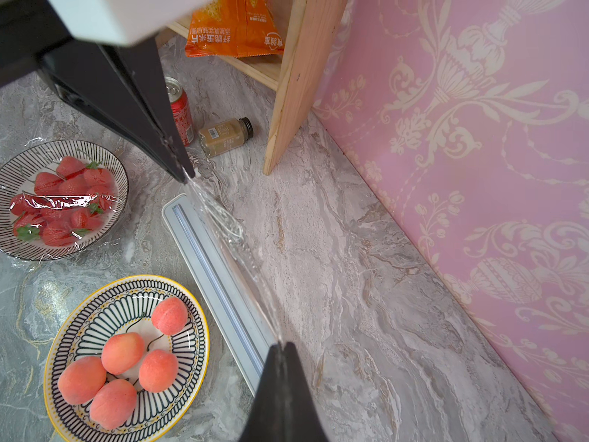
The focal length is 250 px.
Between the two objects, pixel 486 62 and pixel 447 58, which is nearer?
pixel 486 62

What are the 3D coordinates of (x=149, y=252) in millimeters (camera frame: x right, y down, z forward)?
(-253, 50, 416)

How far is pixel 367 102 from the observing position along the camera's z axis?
1.607 feet

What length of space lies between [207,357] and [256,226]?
8.69 inches

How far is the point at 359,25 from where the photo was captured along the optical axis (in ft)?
1.42

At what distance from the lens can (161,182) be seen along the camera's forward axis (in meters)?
0.46

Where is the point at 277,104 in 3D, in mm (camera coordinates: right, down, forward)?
(-25, -156, 352)

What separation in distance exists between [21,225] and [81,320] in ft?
0.53

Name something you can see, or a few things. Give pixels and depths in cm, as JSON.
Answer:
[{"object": "yellow-rimmed striped plate", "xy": [170, 401], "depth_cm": 34.3}]

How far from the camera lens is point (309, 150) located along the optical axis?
1.875 feet

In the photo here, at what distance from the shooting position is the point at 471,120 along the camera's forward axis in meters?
0.37

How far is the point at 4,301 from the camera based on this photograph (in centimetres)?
34.4

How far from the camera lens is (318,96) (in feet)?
1.94

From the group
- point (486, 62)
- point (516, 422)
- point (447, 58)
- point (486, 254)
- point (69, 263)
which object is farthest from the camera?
point (516, 422)

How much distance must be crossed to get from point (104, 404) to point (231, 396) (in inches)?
6.47

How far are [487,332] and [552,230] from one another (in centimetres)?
24.9

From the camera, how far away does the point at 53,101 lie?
466 millimetres

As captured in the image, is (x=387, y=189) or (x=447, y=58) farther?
(x=387, y=189)
